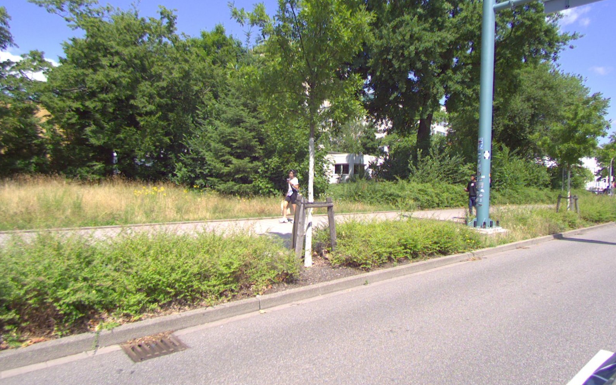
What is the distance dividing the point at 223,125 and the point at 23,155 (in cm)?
1156

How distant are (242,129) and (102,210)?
23.2 feet

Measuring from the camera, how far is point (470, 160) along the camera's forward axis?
79.9 feet

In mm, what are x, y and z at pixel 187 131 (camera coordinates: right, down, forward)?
(-6901, -3350, 21815)

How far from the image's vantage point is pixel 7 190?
11.0 m

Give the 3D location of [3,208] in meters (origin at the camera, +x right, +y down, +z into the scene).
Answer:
(-7.45, 0.36, 9.17)

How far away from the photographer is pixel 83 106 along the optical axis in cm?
1914

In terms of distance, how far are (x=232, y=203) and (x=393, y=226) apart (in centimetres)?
777

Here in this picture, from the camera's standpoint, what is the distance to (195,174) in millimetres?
20359

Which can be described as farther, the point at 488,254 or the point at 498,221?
the point at 498,221

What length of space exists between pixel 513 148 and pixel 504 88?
8.17 meters

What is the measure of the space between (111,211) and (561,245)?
1244 cm

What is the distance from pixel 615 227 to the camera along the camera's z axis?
15019mm

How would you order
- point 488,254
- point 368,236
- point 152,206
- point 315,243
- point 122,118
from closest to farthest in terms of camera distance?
point 315,243 < point 368,236 < point 488,254 < point 152,206 < point 122,118

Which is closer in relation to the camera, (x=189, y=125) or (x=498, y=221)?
(x=498, y=221)

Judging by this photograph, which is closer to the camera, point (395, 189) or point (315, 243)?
point (315, 243)

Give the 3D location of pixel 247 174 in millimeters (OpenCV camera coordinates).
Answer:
(-2761, -804, 17456)

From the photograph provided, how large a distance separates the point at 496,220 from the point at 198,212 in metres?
8.78

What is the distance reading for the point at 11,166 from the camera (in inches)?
713

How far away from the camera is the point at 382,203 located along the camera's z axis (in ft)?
59.9

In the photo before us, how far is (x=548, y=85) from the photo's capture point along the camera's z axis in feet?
105

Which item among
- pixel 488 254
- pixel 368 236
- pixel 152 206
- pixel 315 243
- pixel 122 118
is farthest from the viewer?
pixel 122 118

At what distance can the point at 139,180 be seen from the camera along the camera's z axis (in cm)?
2077
